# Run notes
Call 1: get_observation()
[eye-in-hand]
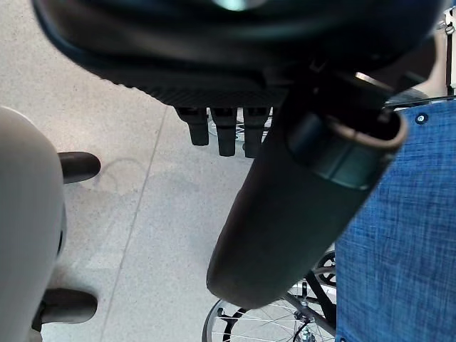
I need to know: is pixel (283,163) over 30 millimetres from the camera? yes
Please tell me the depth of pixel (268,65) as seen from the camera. About 55 millimetres from the camera.
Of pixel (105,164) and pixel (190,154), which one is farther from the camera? The farther one is pixel (190,154).
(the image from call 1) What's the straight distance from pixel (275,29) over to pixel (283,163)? roughly 31 millimetres
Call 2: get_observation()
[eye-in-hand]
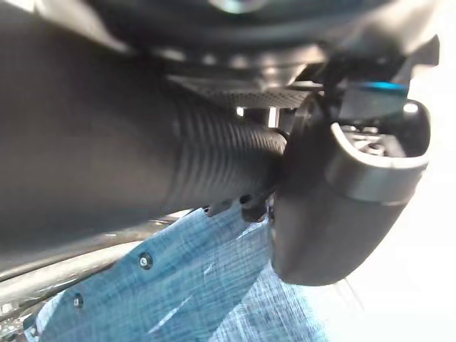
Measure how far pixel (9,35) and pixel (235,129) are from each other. My estimate is 46 millimetres.
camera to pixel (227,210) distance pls Depth: 141 millimetres.
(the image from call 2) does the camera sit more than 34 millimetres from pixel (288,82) yes
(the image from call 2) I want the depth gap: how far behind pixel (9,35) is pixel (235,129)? My estimate is 34 millimetres.
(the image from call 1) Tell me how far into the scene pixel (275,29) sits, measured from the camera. Estimated at 46 millimetres.
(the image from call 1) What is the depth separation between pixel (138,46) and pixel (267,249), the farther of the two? About 21 millimetres further away.
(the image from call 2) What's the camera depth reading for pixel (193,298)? I'd say 159 millimetres.
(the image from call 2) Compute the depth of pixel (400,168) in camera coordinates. I'd say 48 millimetres.
